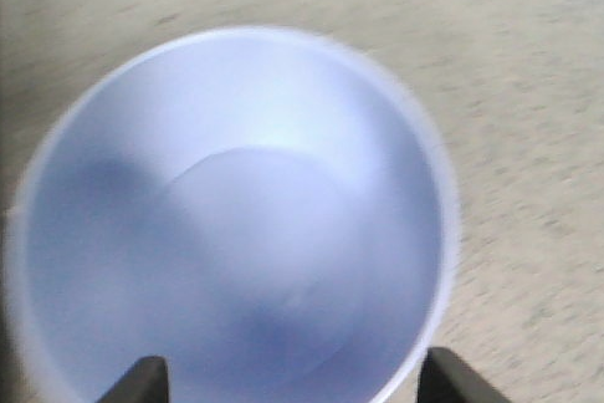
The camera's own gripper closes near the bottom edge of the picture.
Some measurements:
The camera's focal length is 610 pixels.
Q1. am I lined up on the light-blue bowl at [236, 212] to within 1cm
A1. No.

